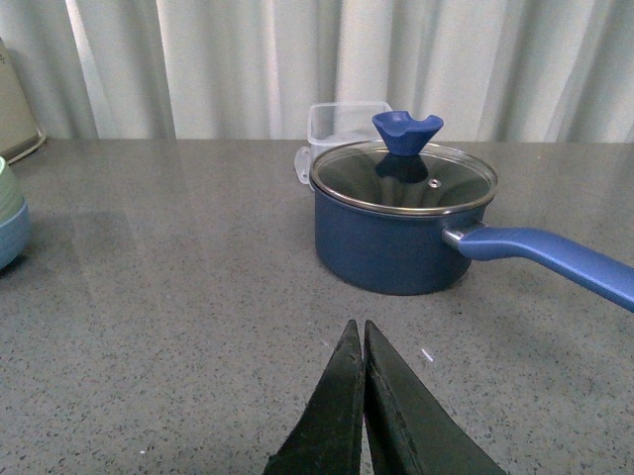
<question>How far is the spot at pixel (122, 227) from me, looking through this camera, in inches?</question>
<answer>18.3 in</answer>
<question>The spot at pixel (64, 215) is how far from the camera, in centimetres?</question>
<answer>48.8 cm</answer>
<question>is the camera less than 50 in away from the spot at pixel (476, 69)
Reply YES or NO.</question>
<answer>YES</answer>
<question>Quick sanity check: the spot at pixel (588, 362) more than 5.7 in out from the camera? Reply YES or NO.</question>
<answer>YES</answer>
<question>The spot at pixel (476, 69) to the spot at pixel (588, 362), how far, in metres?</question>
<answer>0.548 m</answer>
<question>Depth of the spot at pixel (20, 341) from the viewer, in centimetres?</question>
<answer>30.5 cm</answer>
